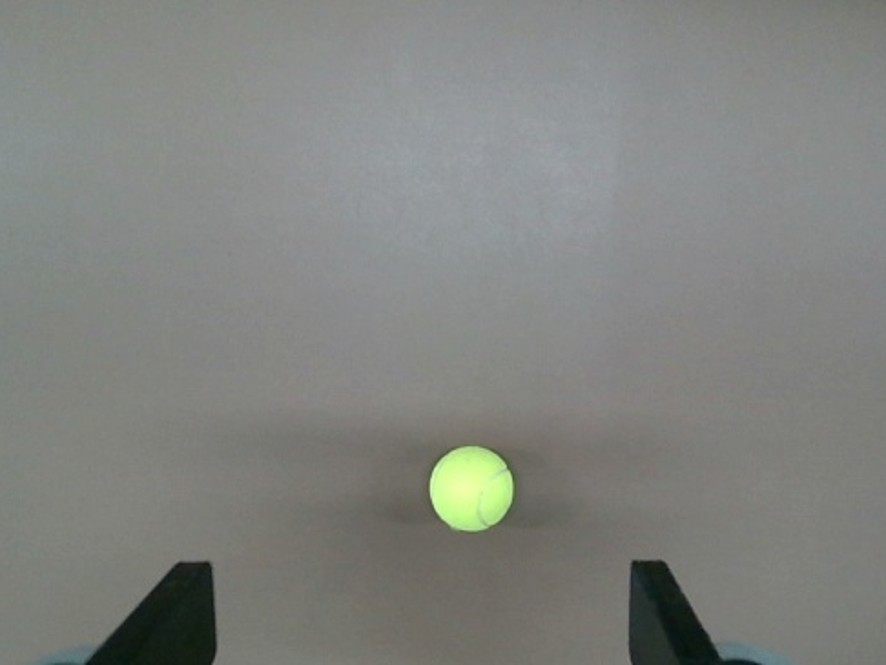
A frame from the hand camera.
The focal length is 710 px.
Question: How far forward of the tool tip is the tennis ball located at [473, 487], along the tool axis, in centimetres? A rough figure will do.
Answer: 35 centimetres

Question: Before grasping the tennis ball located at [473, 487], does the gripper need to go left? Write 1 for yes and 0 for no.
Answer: 0

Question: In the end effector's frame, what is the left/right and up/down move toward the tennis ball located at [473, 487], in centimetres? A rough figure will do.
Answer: right by 1 centimetre, then down by 10 centimetres

